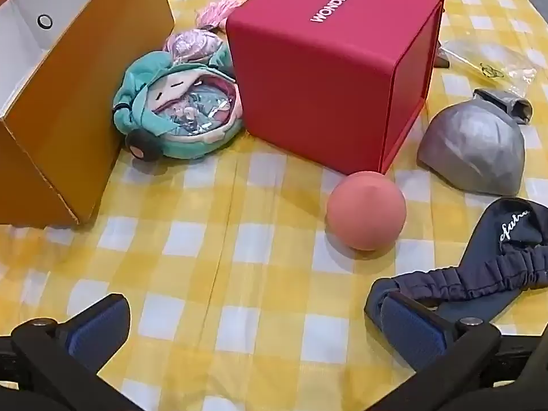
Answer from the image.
Operator: Can you tell how far the teal plush @ 177,114 is from the camera? No need to be exact.
Robot: 36 cm
Operator: Which is more close to camera, the silver pouch @ 473,148 or the open orange box @ 8,114?
Robot: The open orange box
Operator: Need to know the nearer one: the worktop @ 231,171 or the red box @ 328,62.
Robot: The red box
Operator: Measure the width of the pink ball @ 366,211 from the image. No need to be exact.
Robot: 5 cm
Operator: Estimate the true distance between the red box @ 328,62 and the teal plush @ 177,114. No need to be exact.
Robot: 16 cm
